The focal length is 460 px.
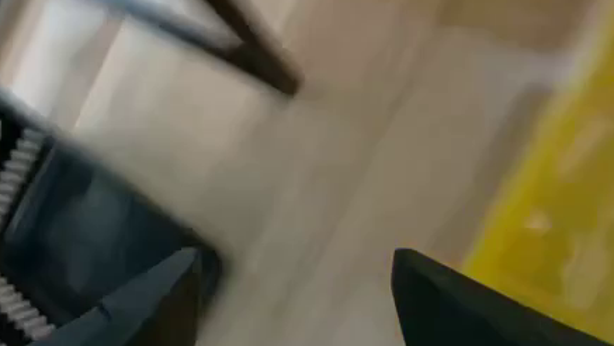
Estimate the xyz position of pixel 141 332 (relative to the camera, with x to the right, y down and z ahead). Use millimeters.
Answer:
(-24, 23, 62)

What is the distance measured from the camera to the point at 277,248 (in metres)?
0.22

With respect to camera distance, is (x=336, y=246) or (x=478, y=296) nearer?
(x=478, y=296)

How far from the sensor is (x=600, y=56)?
190 millimetres

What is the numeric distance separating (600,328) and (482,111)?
98mm

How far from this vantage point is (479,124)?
20.7 centimetres

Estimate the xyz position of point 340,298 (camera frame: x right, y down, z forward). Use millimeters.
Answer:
(15, 59, 212)

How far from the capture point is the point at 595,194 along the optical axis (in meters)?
0.19

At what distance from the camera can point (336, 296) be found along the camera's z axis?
0.21 m

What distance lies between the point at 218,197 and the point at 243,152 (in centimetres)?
2.7

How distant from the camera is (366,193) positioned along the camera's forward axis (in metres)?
0.21

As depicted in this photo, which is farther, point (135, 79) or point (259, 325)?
point (135, 79)

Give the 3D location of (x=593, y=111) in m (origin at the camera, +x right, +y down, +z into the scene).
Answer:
(0.115, -0.024, 0.196)

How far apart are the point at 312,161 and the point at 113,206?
0.12 metres

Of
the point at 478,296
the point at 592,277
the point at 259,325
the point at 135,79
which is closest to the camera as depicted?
the point at 478,296

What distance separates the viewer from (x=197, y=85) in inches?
9.51

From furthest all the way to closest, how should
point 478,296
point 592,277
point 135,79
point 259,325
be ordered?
point 135,79 → point 259,325 → point 592,277 → point 478,296

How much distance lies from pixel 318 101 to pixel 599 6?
122mm

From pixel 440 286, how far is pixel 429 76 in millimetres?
148

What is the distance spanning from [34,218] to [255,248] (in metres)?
0.14

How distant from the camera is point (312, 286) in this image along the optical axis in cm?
21.6

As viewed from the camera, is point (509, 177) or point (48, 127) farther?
point (48, 127)

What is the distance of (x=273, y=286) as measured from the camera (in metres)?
0.22
